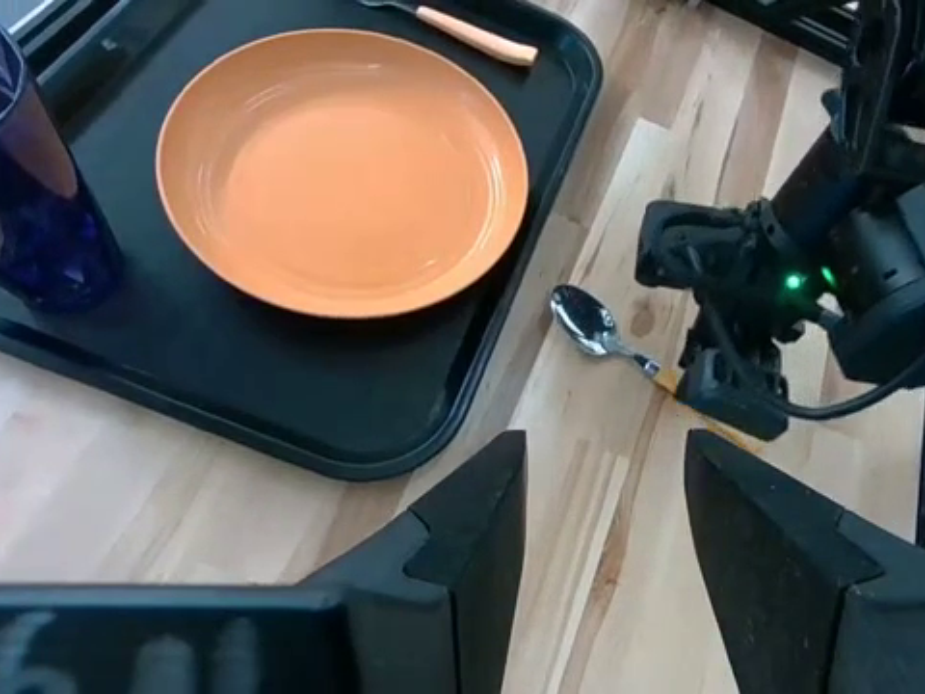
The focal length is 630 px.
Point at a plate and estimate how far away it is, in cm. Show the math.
Position in the image: (342, 164)
Opposite edges: (157, 173), (527, 173)
Size in pixels = 527 − 157 = 370 px
Physical size ≈ 25.2 cm
Depth = focal length × physical size / size in pixels = 630 × 25.2 / 370 = 42.9 cm
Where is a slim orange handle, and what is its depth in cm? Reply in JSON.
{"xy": [517, 54], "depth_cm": 55.3}
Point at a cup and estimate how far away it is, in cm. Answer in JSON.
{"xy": [24, 230], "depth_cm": 31.9}
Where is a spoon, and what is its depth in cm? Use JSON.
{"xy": [584, 317], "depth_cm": 47.2}
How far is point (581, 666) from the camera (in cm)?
38.2
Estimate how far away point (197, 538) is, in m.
0.36
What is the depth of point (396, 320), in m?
0.44
